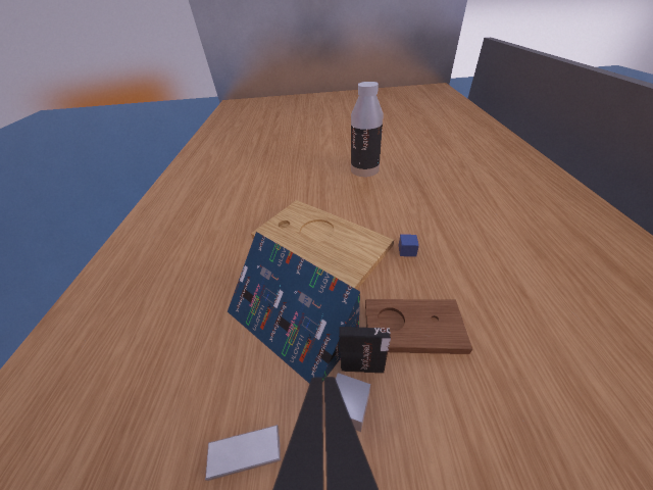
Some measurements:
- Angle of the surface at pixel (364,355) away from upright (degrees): 0°
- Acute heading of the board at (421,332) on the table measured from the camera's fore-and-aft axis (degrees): 83°
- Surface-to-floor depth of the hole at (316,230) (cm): 0.4 cm
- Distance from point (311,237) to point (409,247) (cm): 12.7 cm
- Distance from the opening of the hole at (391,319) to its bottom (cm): 0.5 cm
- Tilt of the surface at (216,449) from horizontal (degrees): 0°
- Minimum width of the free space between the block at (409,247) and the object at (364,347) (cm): 13.9 cm
